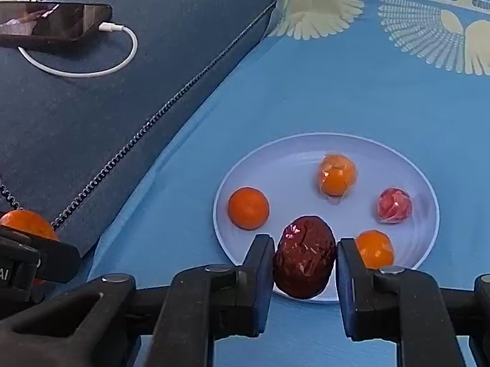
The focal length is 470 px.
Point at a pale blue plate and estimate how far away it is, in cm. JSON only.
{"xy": [280, 167], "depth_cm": 47.3}
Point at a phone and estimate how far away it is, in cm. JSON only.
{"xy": [17, 24], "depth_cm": 38.9}
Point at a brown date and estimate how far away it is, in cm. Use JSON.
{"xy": [308, 249], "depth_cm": 13.6}
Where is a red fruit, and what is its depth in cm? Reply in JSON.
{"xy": [395, 206], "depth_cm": 41.1}
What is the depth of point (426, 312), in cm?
8.0
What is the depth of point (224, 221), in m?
0.411
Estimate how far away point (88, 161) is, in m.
0.395
